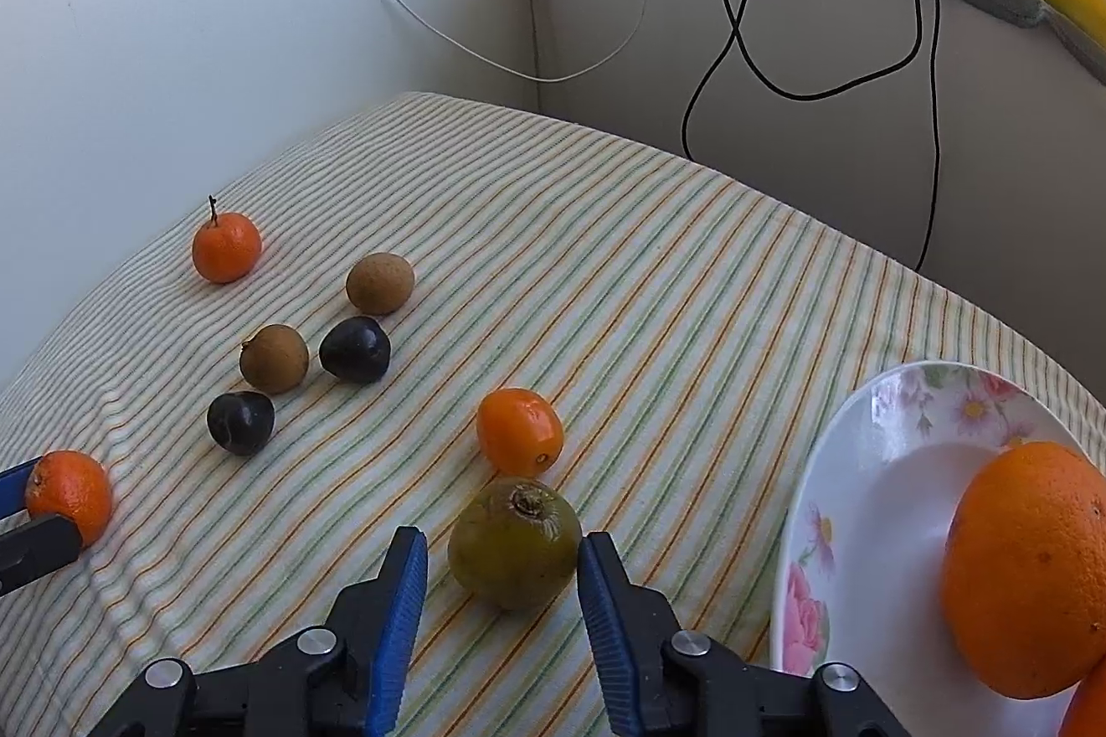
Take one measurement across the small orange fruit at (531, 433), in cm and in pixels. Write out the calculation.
Real size ≈ 2.5 cm
Edge pixels: (477, 433), (563, 433)
Apparent size = 563 - 477 = 86 px
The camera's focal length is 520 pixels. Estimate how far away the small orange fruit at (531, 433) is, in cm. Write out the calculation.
Depth = focal length * real size / apparent size = 520 * 2.5 / 86 = 15.1 cm
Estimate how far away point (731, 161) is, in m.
0.392
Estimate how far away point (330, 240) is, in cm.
24.1
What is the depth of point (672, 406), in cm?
16.4
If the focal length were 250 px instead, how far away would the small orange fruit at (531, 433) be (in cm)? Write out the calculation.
Depth = focal length * real size / apparent size = 250 * 2.5 / 86 = 7.3 cm
